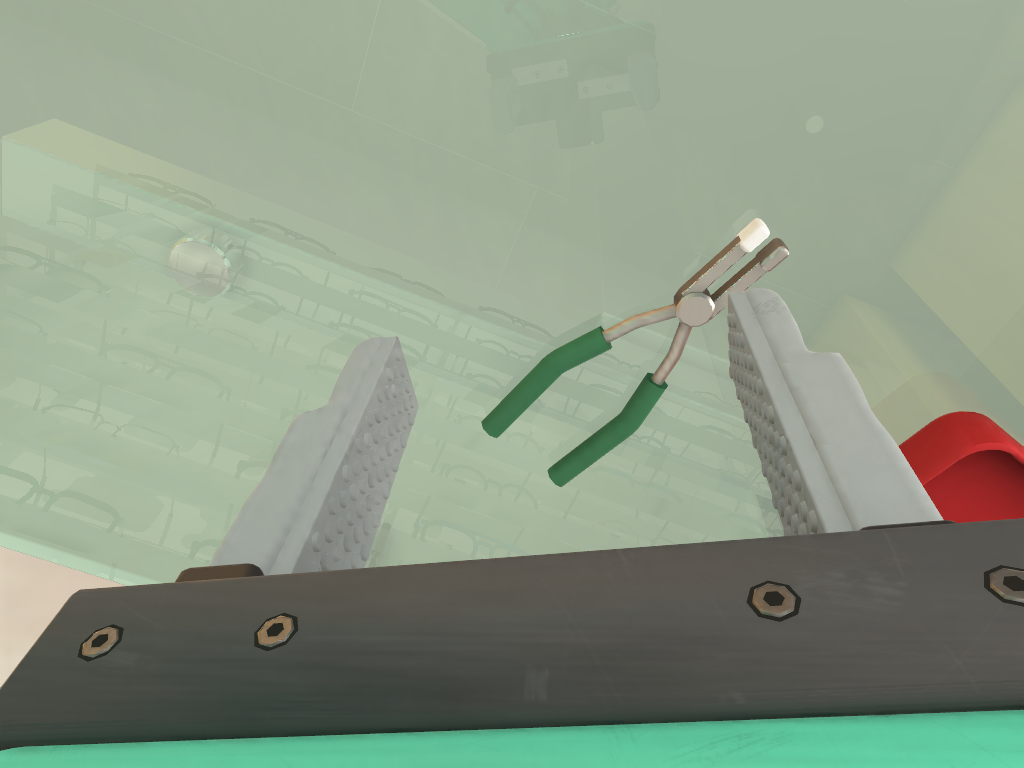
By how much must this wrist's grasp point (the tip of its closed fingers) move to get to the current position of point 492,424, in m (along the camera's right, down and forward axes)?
(-0.021, 0.026, 0.175)

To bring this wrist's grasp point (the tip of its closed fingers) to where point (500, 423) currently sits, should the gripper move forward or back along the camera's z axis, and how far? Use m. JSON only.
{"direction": "forward", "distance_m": 0.174}

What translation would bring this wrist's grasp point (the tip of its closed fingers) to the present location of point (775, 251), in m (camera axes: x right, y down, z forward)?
(0.092, -0.045, 0.121)

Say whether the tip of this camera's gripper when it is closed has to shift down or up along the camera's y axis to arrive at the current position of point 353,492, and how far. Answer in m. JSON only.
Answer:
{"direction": "down", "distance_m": 0.026}

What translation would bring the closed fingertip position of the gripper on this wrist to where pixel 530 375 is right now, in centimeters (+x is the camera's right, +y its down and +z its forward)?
(-0.3, 0.3, 16.3)

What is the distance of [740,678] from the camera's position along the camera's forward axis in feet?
0.204

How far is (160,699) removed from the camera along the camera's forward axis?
0.235 feet

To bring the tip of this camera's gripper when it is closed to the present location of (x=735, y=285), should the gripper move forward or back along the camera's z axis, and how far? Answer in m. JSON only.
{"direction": "forward", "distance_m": 0.132}

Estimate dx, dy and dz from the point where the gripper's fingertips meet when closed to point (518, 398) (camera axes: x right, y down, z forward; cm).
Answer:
(-0.9, 1.4, 16.7)

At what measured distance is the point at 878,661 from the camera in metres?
0.061

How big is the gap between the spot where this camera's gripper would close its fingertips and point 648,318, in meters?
0.152

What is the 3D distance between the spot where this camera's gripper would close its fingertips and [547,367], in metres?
0.157

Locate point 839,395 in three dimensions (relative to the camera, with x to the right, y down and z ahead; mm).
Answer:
(52, 2, 115)

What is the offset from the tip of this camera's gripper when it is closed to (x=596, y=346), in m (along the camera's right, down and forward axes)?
(0.025, -0.009, 0.149)

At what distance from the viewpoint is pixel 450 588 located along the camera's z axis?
77mm

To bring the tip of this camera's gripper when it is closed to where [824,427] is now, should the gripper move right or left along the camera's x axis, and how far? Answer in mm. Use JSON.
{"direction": "right", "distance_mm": 35}

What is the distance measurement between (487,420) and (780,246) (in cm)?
14.8

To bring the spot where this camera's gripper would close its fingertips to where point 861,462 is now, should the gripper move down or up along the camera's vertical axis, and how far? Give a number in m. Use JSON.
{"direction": "down", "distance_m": 0.018}
